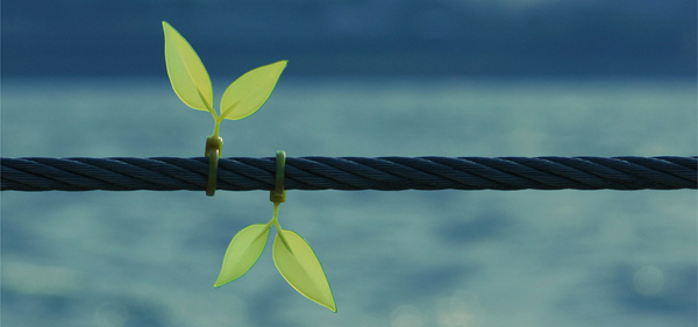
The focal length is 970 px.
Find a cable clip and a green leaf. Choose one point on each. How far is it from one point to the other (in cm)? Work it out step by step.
Cable clip: at (213, 161), depth ≈ 29.9 cm
Green leaf: at (187, 72), depth ≈ 31.1 cm
Difference in the image plane ≈ 3.0 cm
Depth difference = 31.1 − 29.9 = 1.2 cm
Straight-line distance = √(difference in the image plane² + depth difference²) = √(3.0² + 1.2²) = 3.2 cm
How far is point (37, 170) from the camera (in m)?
0.30
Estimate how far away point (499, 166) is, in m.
0.30
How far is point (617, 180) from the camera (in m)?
0.31
